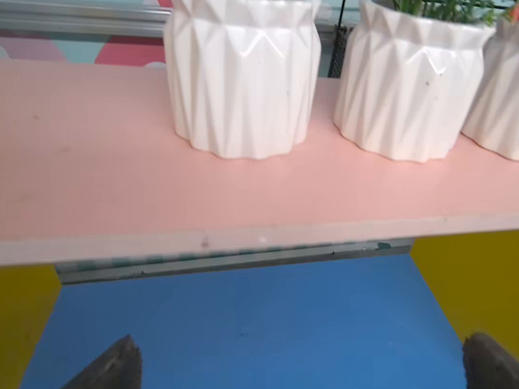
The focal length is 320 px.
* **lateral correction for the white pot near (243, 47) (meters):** left: 0.028
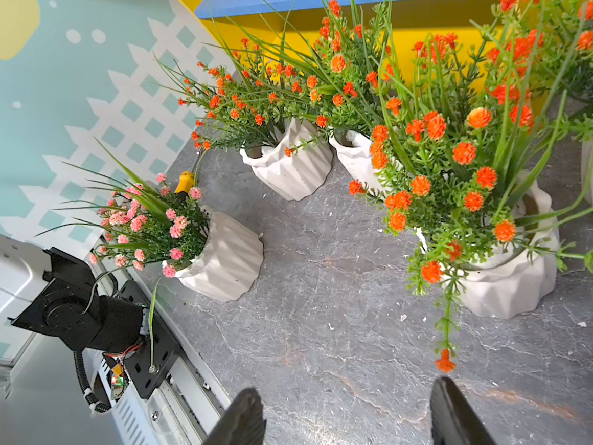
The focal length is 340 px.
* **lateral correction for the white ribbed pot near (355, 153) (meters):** right: 0.012
